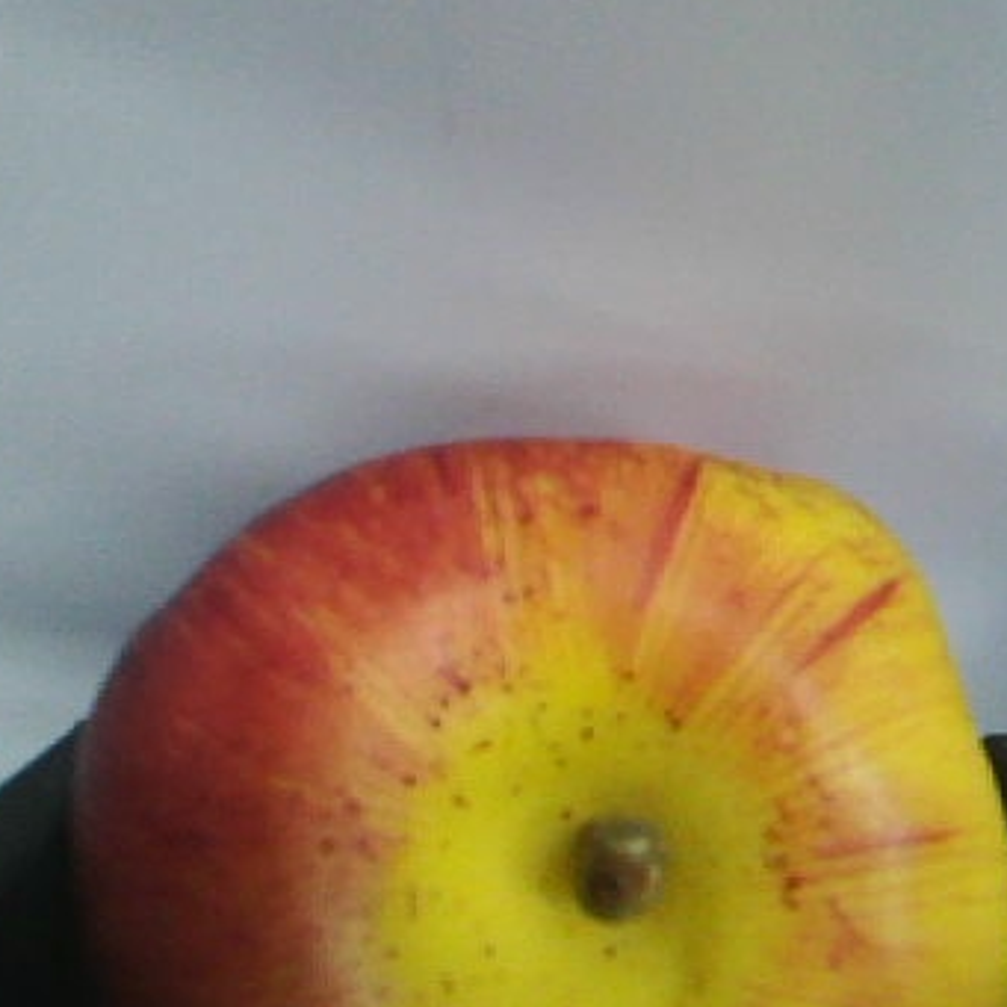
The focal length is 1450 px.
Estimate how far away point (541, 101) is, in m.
0.12
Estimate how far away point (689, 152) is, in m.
0.12
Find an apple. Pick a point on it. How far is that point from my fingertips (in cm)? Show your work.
Where the fingertips would meet: pixel (565, 823), depth ≈ 12.0 cm
Apple: pixel (547, 866), depth ≈ 9.6 cm
Forward = object depth − fingertip depth = 9.6 − 12.0 = -2.4 cm
Right of the fingertips ≈ -0.1 cm
Down from the fingertips ≈ -0.3 cm
Straight-line distance = √(forward² + right² + down²) = √((-2.4)² + (-0.1)² + (-0.3)²) = 2.4 cm
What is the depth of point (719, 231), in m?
0.13
